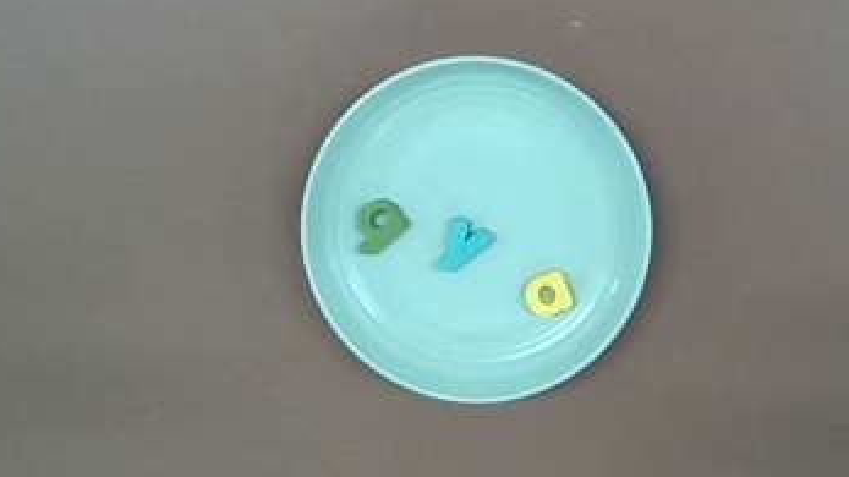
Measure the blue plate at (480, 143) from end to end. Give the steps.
Real span: about 19.7 cm
Edge pixels: (302, 229), (649, 229)
Apparent span = 649 - 302 = 347 px
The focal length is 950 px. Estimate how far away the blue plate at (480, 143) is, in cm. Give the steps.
Depth = focal length * real span / apparent span = 950 * 19.7 / 347 = 53.9 cm
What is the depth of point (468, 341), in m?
0.561
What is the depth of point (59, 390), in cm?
58.1
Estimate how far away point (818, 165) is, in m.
0.547
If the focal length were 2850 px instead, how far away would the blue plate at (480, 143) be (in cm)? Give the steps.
Depth = focal length * real span / apparent span = 2850 * 19.7 / 347 = 161.8 cm
